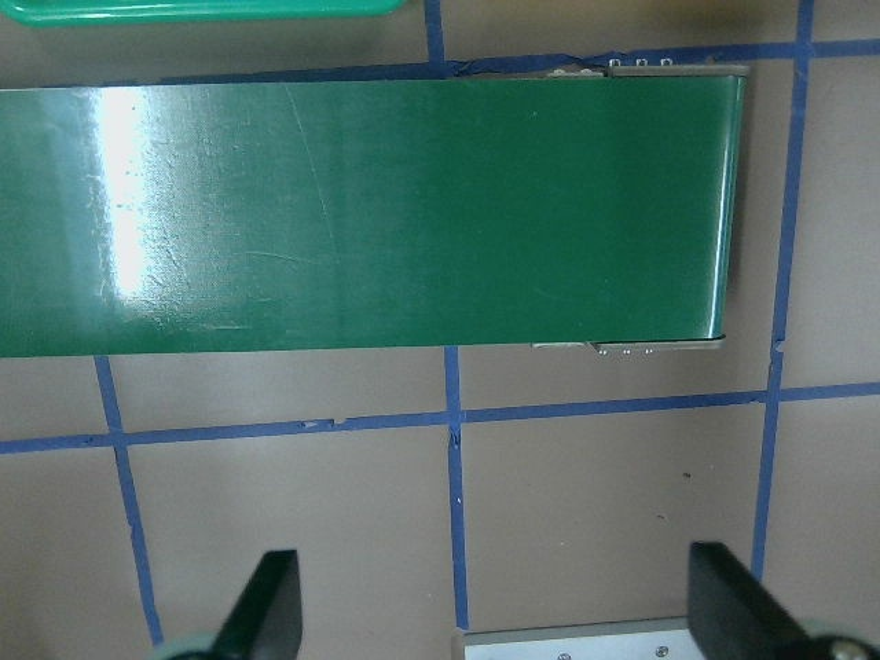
Is the fingertip distance to the long dark green conveyor belt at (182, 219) shorter than 10 cm? Format: JSON
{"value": false}
